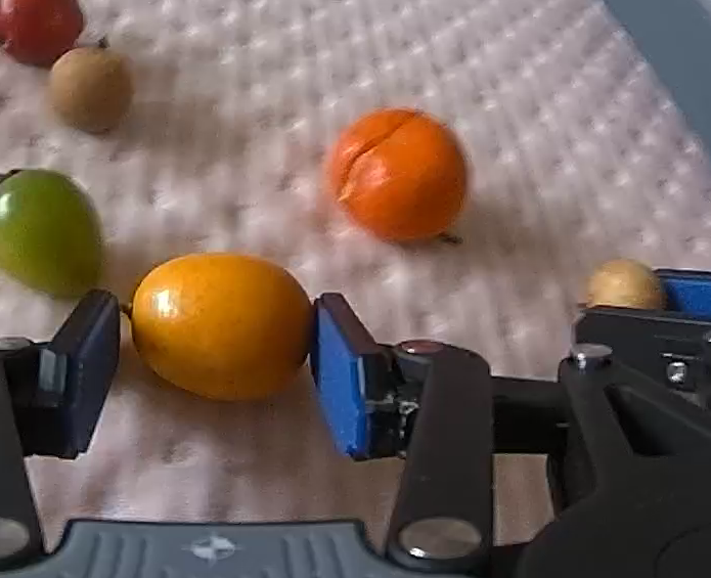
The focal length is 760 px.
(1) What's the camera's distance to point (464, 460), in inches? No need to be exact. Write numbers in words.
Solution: three inches
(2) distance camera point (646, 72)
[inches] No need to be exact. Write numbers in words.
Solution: fourteen inches
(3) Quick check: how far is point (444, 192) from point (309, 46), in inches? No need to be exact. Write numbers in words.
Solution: four inches
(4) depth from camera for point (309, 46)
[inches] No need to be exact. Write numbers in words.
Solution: eleven inches
